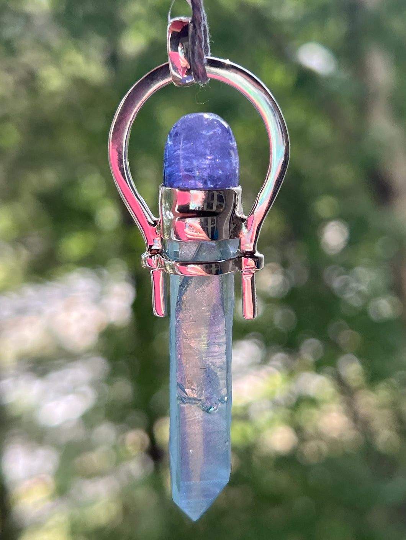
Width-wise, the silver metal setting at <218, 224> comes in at 2.0 centimetres.
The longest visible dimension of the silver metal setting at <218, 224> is 3.4 centimetres.
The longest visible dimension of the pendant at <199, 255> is 6.2 centimetres.
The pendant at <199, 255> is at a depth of 8.4 centimetres.
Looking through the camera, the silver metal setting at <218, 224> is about 8.3 centimetres away.
